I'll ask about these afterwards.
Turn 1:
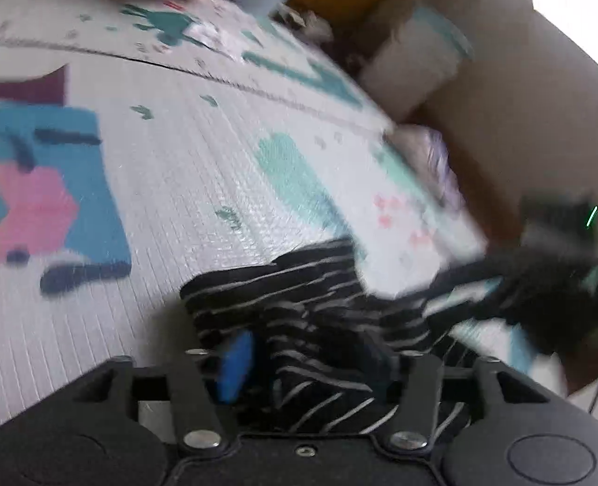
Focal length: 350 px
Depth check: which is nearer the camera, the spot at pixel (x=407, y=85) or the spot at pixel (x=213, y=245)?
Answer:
The spot at pixel (x=213, y=245) is closest.
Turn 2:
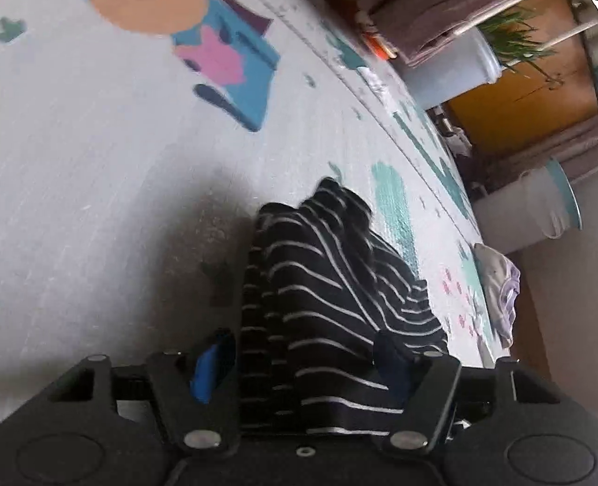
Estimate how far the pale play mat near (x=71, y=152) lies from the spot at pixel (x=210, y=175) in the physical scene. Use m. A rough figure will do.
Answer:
My estimate is 0.09 m.
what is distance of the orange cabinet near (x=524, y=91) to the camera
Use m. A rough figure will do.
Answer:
The camera is 1.38 m from the orange cabinet near (x=524, y=91).
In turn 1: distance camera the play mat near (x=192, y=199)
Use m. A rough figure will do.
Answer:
0.27 m from the camera.
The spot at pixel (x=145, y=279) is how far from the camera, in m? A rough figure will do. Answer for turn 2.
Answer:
About 0.14 m.
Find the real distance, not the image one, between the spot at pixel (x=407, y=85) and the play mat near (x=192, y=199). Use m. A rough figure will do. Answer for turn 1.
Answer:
I'd say 1.32 m.
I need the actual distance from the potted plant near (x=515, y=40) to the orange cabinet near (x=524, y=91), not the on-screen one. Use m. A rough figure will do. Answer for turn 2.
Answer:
Looks like 0.38 m.
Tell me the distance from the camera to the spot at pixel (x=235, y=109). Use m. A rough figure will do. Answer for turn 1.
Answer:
I'd say 0.42 m.
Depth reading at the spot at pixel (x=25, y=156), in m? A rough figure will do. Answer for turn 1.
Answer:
Around 0.18 m.
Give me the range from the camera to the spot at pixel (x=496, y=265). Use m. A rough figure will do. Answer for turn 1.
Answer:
Somewhere near 0.28 m.
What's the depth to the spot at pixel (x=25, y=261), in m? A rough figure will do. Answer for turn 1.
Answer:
Close to 0.15 m.
